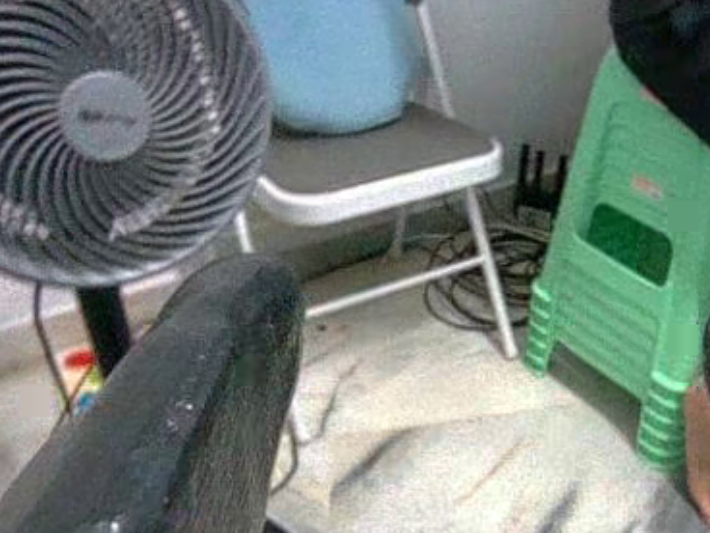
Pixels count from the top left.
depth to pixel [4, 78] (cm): 53.6
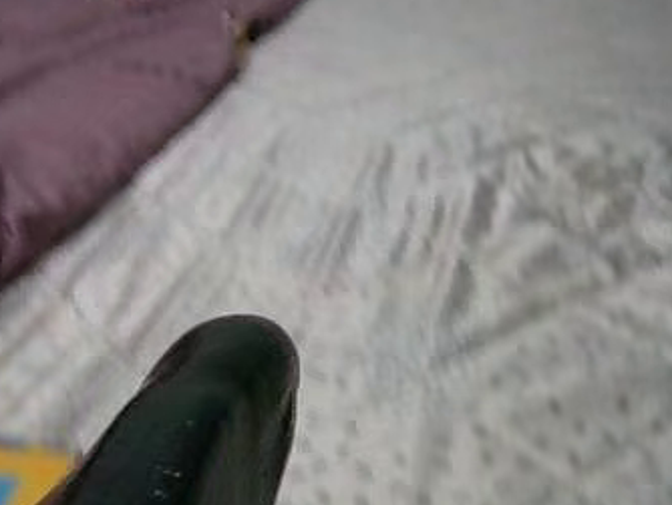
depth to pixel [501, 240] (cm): 51.1
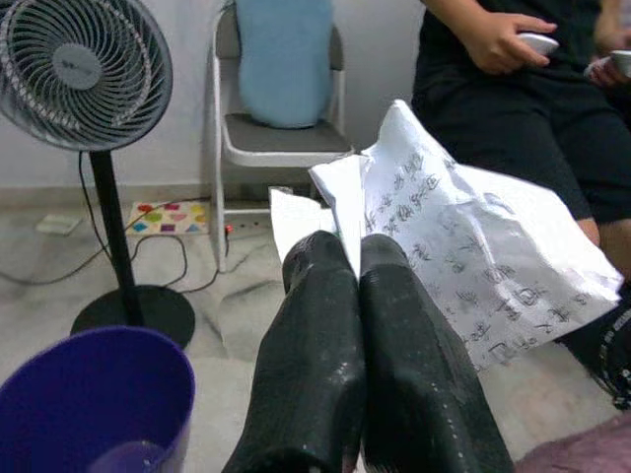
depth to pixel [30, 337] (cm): 95.3
